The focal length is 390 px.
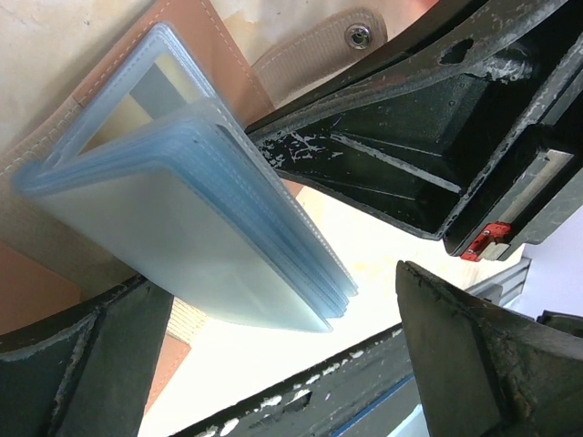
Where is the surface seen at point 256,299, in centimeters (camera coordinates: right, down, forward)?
(-1.1, 2.4, 11.8)

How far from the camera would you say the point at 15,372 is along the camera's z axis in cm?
6.1

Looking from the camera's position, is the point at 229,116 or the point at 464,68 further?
the point at 229,116

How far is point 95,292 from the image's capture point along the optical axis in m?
0.132

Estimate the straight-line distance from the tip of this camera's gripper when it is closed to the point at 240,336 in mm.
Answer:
64

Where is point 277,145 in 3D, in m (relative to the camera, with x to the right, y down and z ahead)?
(-0.005, -0.026, 0.140)

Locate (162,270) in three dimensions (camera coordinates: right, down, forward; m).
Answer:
(-0.039, 0.016, 0.117)

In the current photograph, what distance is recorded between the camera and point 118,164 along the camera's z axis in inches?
3.10

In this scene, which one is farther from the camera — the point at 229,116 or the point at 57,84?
the point at 229,116

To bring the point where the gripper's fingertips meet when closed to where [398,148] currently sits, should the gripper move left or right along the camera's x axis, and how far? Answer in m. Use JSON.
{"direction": "right", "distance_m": 0.041}

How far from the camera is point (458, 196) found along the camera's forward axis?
0.130 meters

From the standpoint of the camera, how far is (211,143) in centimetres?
7.7

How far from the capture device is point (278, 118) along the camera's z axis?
13.8cm

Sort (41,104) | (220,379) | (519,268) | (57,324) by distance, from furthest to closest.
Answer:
(519,268) → (220,379) → (41,104) → (57,324)

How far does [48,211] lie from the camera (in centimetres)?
11.4

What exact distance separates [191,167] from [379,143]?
0.257 feet

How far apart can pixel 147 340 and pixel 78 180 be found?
60 mm

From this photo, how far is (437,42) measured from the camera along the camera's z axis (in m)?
0.114

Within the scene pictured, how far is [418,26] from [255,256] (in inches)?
3.63

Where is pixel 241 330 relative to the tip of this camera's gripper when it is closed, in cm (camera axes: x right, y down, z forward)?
(-2.1, 3.7, 4.6)

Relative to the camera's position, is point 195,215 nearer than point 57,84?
Yes

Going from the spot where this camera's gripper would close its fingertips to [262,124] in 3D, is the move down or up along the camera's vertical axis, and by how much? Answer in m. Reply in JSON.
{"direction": "up", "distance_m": 0.053}

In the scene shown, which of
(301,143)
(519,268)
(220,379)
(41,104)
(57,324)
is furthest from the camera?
(519,268)

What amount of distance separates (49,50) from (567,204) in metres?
0.154

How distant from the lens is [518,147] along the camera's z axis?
0.113m

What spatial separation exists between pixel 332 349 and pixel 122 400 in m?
0.186

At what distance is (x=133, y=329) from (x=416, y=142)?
0.108 metres
